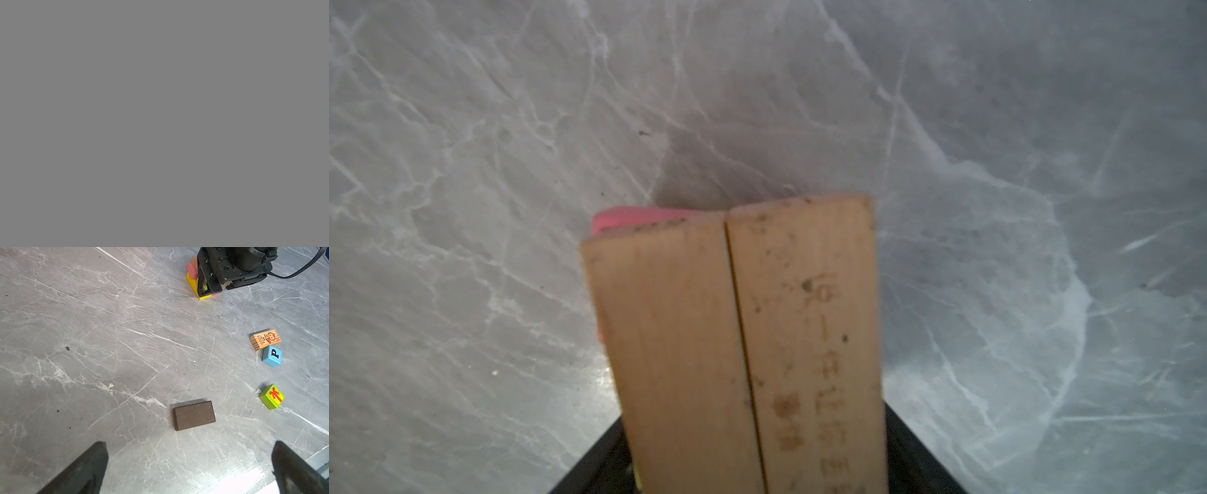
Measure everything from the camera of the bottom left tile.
Would the dark brown block seen at x=194, y=415 remain out ahead of the end effector after it moves 7.3 inches forward? Answer in JSON.
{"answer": false}

Along the approach vector, what's the offset from the TCP to the printed tan block seen at x=265, y=339? (Unit: inches) Answer in JSON.
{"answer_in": 10}

How should I move — left/right, up/down — so the gripper aims at the wood block tower seen at x=193, y=283? (Unit: inches) Answer in JSON. Use signs: + is left and down.
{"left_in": 0, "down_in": -2}

